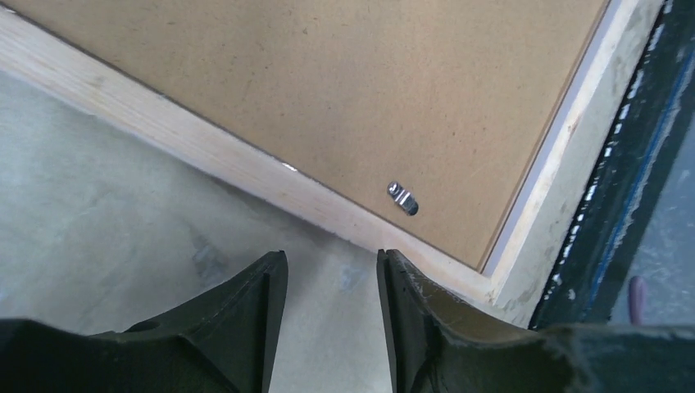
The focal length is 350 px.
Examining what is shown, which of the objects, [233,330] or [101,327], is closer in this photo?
[233,330]

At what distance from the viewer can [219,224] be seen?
0.141 m

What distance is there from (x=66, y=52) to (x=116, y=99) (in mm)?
17

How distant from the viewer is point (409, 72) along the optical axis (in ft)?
0.529

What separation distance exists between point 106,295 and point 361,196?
0.349 feet

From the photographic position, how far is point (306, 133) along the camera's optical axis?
5.62 inches

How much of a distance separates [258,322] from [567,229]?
26.7 centimetres

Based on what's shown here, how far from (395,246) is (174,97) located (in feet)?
0.367

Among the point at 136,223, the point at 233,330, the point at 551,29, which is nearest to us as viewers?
the point at 233,330

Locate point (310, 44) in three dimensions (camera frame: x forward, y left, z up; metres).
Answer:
(0.136, 0.017, 0.060)

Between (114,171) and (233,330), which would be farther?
(114,171)

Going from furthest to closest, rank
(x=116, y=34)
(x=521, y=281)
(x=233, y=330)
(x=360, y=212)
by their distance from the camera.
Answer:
(x=521, y=281) → (x=360, y=212) → (x=116, y=34) → (x=233, y=330)

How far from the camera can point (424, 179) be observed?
179 mm

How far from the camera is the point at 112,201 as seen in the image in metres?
0.122

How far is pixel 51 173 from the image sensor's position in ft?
0.366

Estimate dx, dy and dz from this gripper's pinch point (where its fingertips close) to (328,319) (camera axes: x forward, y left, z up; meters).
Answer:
(0.029, 0.005, -0.035)

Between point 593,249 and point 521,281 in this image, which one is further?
point 593,249

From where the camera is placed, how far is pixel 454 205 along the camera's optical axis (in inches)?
7.62

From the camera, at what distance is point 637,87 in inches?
11.18

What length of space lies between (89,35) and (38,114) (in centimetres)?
3.0

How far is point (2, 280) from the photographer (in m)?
0.111

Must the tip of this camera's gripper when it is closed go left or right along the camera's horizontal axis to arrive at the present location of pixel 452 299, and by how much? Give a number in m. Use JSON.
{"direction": "right", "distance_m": 0.034}

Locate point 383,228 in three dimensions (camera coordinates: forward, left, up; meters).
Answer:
(0.166, -0.014, -0.014)

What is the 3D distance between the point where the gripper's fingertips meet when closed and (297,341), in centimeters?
5.3

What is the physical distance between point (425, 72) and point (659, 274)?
15.02 inches

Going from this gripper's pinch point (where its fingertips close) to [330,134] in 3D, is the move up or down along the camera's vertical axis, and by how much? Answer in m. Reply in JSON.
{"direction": "up", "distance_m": 0.052}

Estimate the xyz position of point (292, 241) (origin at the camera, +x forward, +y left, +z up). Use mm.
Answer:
(159, 27, -19)
